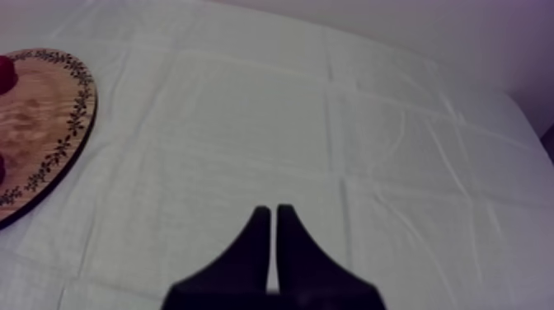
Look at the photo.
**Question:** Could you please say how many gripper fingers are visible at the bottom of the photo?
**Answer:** There are two gripper fingers visible.

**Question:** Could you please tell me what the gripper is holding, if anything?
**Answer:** The gripper isn't holding anything.

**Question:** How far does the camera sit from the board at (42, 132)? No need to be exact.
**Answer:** 29 cm

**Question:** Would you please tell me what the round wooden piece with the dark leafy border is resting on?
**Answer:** A white covered surface.

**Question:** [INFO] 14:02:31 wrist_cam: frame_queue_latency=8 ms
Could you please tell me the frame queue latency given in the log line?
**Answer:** 8 ms

